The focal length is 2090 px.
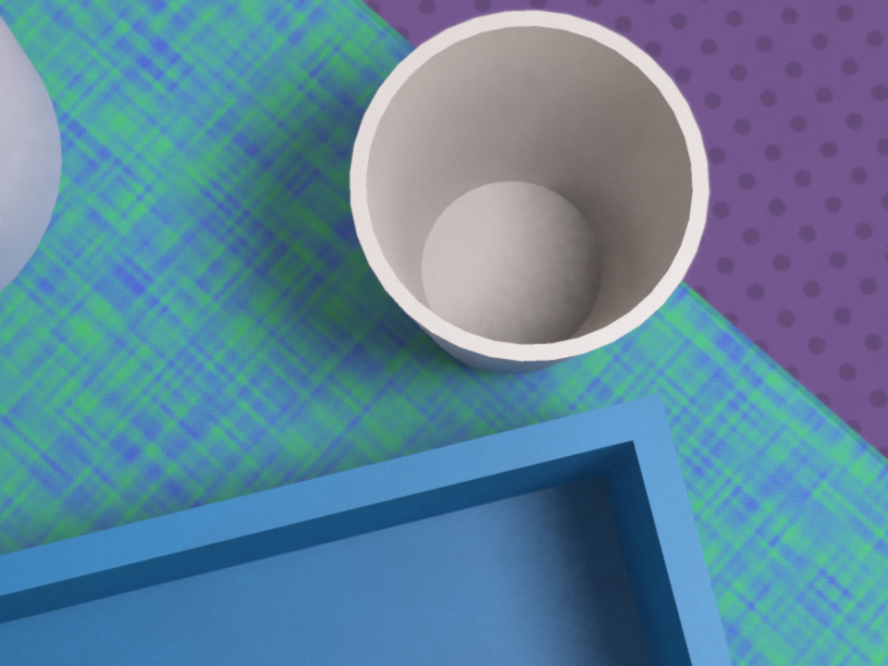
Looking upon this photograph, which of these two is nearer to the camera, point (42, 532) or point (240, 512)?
point (240, 512)

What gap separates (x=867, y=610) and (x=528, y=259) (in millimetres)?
108

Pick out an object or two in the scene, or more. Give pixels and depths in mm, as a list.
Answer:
- cup (528,188): 471 mm

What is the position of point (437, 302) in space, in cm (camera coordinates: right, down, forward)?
(-0.1, -0.7, 46.7)

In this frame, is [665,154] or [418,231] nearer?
[665,154]

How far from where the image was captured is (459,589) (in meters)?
0.458

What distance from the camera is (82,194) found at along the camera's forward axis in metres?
0.474

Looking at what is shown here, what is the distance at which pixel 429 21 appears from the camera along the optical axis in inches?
49.84

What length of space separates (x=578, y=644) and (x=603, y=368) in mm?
62

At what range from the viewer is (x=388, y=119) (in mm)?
392

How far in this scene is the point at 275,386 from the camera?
18.41 inches

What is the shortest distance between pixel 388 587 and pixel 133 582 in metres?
0.058

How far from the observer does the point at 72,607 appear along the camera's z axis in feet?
1.497

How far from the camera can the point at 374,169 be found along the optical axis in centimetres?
39.3

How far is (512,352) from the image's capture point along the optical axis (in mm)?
380

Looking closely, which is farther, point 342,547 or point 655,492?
point 342,547

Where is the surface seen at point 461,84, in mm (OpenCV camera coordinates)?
(3, -49, 410)

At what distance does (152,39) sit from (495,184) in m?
0.086
